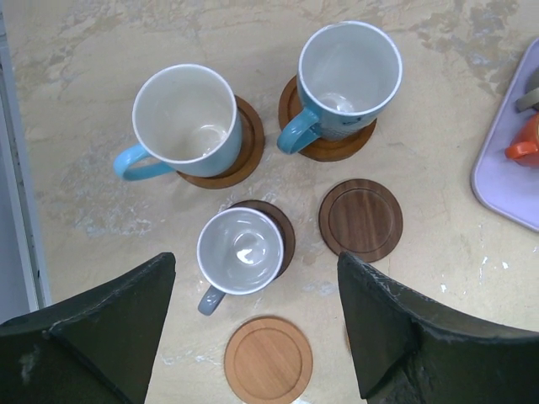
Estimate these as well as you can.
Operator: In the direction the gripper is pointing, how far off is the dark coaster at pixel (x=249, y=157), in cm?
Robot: ~19.6 centimeters
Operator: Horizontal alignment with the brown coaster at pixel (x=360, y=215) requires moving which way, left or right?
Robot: right
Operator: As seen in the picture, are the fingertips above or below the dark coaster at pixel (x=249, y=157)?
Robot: below
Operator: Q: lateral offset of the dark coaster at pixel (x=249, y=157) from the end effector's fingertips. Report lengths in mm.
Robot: 17 millimeters to the left
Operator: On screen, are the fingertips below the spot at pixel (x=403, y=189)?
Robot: yes
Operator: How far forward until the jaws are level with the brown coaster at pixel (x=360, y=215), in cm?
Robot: ~14.6 centimeters
